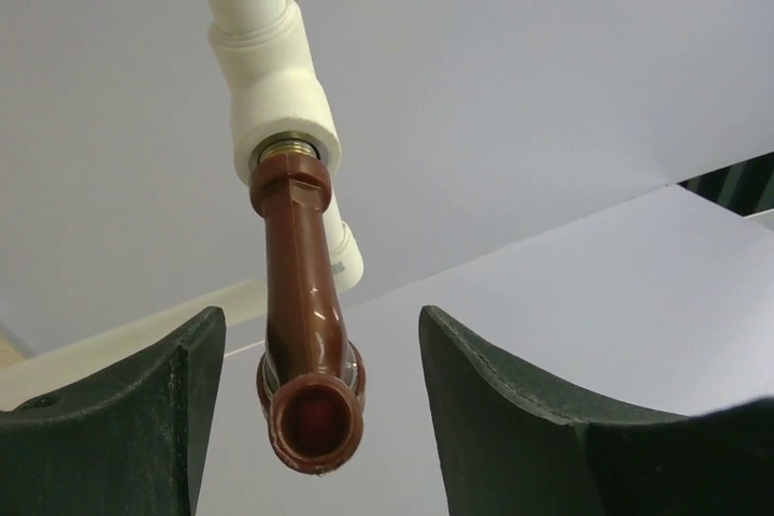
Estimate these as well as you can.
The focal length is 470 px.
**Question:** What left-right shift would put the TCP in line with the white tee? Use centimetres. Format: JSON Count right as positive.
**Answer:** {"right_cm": -1.3}

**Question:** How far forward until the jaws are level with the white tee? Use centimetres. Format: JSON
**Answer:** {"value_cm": 5.5}

